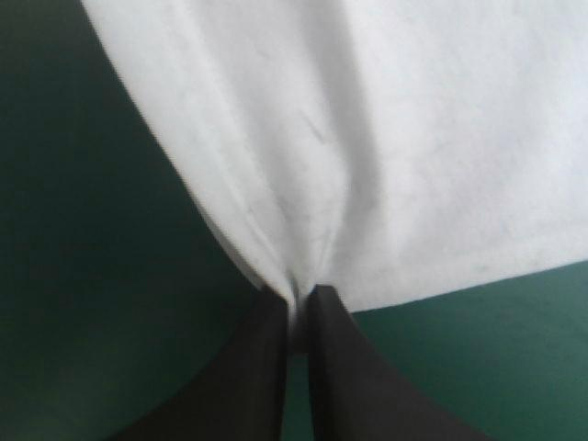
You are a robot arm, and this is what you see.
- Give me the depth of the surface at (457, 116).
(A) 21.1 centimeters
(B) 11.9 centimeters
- (B) 11.9 centimeters
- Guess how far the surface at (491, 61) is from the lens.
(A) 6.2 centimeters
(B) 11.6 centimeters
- (B) 11.6 centimeters
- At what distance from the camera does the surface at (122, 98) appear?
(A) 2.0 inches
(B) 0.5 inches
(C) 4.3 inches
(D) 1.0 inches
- (C) 4.3 inches
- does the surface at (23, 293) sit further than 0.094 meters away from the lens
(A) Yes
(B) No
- (A) Yes
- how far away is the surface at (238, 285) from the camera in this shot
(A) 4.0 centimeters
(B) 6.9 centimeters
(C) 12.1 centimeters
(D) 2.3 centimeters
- (C) 12.1 centimeters
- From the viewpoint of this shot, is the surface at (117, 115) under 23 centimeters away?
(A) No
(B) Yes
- (B) Yes
